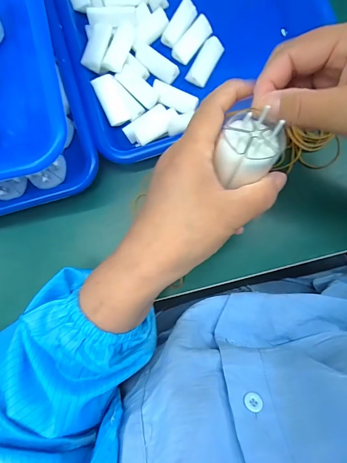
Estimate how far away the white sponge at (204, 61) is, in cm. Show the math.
Opposite edges: (218, 39), (193, 84)
Real span ~ 5.2 cm
Apparent span = sqrt((218 - 193)**2 + (84 - 39)**2) = 51 px
Focal length ~ 320 px
Distance from the camera = focal length * real span / apparent span = 320 * 5.2 / 51 = 32.6 cm
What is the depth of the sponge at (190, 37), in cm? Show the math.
Opposite edges: (208, 20), (176, 60)
Real span ~ 5.1 cm
Apparent span = sqrt((208 - 176)**2 + (60 - 20)**2) = 51 px
Distance from the camera = focal length * real span / apparent span = 320 * 5.1 / 51 = 32.0 cm
